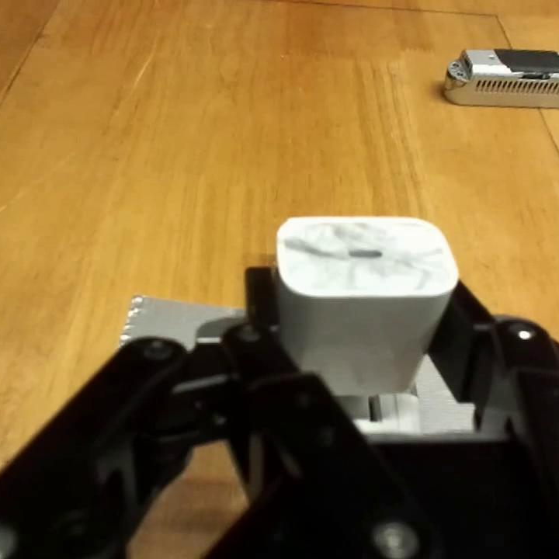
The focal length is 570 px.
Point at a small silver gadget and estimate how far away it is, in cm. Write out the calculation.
Position in the image: (505, 76)
Edge pixels: (522, 106), (524, 50)
Size in the image = √((524 - 522)² + (106 - 50)²) = 56 px
Physical size ≈ 3.1 cm
Distance = focal length × physical size / size in the image = 570 × 3.1 / 56 = 31.6 cm
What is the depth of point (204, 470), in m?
0.19
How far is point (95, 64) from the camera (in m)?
0.34
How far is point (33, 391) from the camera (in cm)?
20.5
